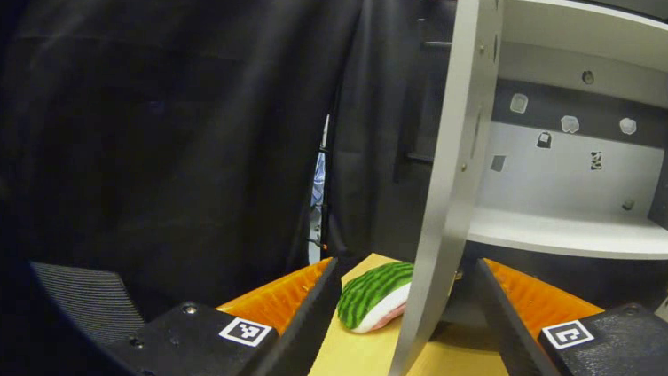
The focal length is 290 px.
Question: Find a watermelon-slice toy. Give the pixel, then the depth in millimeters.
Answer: [376, 296], 534 mm

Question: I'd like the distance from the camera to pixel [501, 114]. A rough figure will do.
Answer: 550 mm

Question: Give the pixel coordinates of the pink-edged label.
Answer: I'd need a view that shows the pink-edged label, and this one doesn't.

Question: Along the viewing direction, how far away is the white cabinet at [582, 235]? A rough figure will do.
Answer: 353 mm

